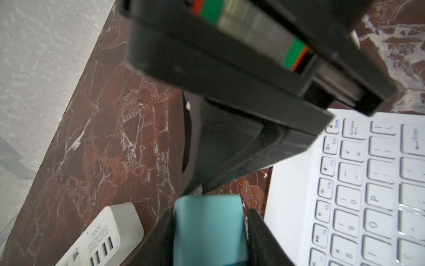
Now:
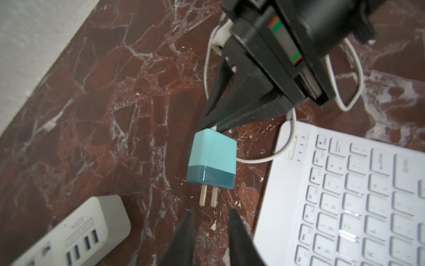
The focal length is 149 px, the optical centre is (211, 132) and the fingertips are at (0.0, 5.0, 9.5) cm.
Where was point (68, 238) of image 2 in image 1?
[90, 245]
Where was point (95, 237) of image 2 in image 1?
[110, 244]
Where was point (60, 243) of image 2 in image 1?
[84, 249]
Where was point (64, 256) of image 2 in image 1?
[89, 261]
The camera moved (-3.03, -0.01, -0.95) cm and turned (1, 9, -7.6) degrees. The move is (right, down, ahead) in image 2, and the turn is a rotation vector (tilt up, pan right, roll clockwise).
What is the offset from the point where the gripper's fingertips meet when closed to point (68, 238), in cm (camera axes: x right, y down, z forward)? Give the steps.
Match in image 1: (90, 245)
Lens distortion: small
Corrected for the turn = (90, 245) rotated by (-1, -9, 7.6) degrees = (25, 247)
Parallax in x = 25 − 68 = -43 px
Pixels from centre = 25 − 211 = -186 px
Depth = (focal length × move right − pixels from centre × move ahead) / parallax = (149 × (-3.03) − (-186) × (-0.95)) / (-43) = (-451.47 − 176.7) / (-43) = -628.17 / (-43) = 14.6 cm
Right of the camera ≈ -14.1 cm
Down from the camera ≈ 9.8 cm
Offset = (right, down, depth) − fingertips = (-14.1, 9.8, 14.6) − (0.0, 5.0, 9.5) = (-14.1, 4.8, 5.1) cm
Would closing now pinch that exact spot? no
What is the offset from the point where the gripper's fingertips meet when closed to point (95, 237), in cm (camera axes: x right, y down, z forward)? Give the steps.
Match in image 1: (110, 244)
Lens distortion: small
Corrected for the turn = (110, 244) rotated by (-1, -9, 7.6) degrees = (52, 246)
Parallax in x = 52 − 95 = -43 px
Pixels from centre = 52 − 211 = -159 px
Depth = (focal length × move right − pixels from centre × move ahead) / parallax = (149 × (-3.03) − (-159) × (-0.95)) / (-43) = (-451.47 − 151.05) / (-43) = -602.52 / (-43) = 14.0 cm
Right of the camera ≈ -10.9 cm
Down from the camera ≈ 9.3 cm
Offset = (right, down, depth) − fingertips = (-10.9, 9.3, 14.0) − (0.0, 5.0, 9.5) = (-10.9, 4.3, 4.5) cm
Would closing now pinch that exact spot? no
